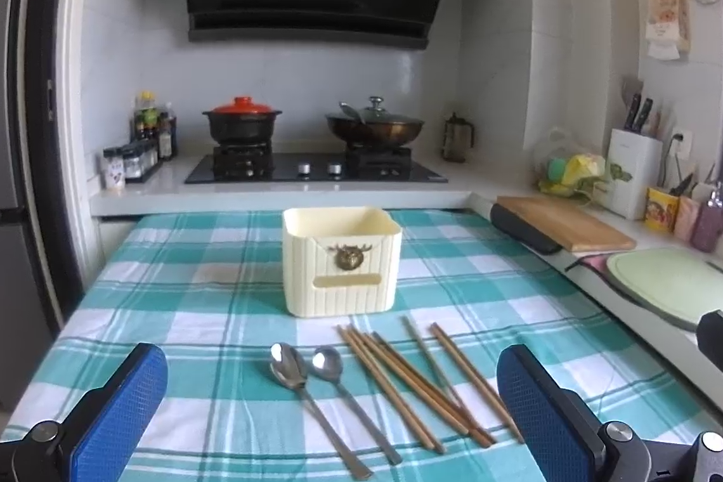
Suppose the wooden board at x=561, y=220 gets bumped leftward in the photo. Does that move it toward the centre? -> yes
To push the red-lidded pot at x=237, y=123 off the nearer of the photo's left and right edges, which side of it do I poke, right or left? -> right
